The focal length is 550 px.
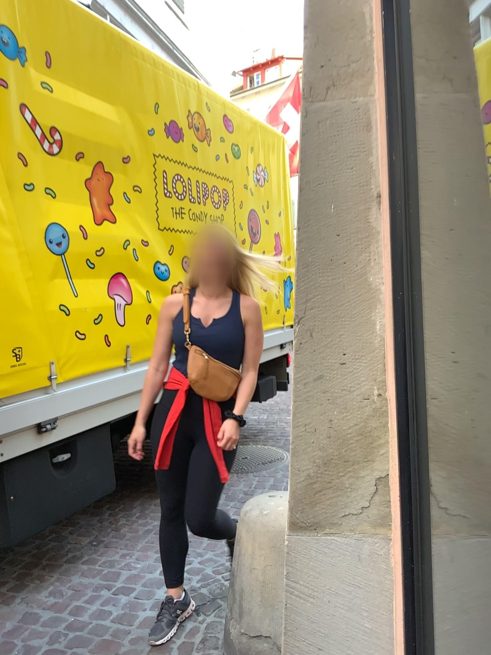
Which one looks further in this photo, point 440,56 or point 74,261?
point 74,261

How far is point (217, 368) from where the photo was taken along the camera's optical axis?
206 centimetres

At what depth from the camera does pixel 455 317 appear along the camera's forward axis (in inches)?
41.2

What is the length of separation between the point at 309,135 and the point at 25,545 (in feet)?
8.71

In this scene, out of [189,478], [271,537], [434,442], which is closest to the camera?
[434,442]

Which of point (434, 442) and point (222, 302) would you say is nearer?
point (434, 442)

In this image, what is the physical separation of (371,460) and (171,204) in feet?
8.40

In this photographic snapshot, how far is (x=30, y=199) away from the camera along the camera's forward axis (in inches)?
92.5

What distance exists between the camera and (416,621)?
1.00 m

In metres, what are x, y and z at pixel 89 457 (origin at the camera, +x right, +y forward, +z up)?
(-0.78, 2.71, -0.66)

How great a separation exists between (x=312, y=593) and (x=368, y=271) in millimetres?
680

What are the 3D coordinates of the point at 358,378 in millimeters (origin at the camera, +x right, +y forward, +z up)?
(233, 1141, -111)

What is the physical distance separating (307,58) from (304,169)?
231mm

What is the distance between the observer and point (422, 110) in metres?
1.10

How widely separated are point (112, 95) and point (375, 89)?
213 centimetres

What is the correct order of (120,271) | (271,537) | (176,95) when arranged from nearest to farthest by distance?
(271,537)
(120,271)
(176,95)

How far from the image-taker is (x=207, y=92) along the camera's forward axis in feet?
12.8

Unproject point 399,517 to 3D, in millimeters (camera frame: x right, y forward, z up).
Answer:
(289, 1035, -362)

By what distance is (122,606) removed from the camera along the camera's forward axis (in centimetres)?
229

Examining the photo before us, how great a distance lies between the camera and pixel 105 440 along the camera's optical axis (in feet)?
9.29

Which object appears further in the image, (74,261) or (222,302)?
(74,261)

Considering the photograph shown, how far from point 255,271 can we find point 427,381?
123 centimetres

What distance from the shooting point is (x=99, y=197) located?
109 inches
